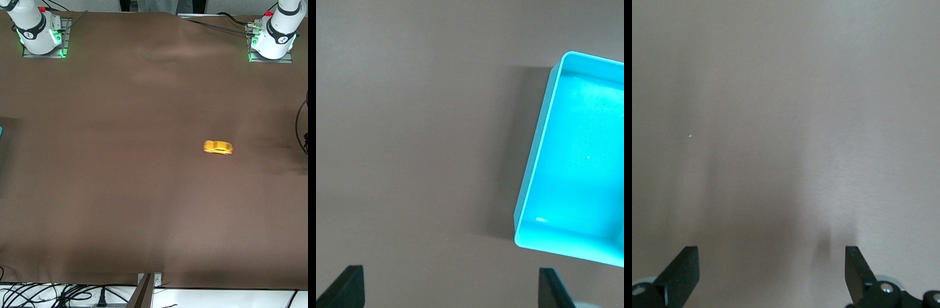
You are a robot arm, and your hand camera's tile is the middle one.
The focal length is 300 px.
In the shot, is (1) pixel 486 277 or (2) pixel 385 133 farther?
(1) pixel 486 277

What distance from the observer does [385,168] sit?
0.582 meters

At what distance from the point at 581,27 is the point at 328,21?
452mm

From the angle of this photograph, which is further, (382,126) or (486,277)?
(486,277)

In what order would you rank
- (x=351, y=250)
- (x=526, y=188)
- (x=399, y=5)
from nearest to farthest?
(x=526, y=188), (x=399, y=5), (x=351, y=250)

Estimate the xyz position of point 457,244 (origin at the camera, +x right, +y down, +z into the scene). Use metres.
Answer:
(-0.025, 0.186, 0.604)

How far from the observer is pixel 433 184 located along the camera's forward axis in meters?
0.585

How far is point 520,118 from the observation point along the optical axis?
56.2 centimetres

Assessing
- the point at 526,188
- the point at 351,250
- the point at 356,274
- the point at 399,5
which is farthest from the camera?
the point at 351,250

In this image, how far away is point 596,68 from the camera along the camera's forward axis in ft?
1.615

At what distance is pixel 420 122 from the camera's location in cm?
56.6

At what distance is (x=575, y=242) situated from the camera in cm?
54.1

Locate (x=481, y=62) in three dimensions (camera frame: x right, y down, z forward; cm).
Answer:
(2.1, -16.6, 54.7)

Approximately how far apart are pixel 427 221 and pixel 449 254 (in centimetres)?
8.3

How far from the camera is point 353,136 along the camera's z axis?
1.880 feet

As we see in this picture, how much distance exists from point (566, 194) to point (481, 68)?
291 mm

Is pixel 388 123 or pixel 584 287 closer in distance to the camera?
pixel 388 123

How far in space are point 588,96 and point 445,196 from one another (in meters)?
0.329

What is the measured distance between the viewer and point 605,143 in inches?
22.23

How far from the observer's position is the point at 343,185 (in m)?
0.589

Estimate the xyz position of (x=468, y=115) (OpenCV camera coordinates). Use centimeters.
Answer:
(-0.3, -7.2, 56.3)

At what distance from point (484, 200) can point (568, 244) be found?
177 mm

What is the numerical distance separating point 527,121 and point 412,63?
0.774 feet
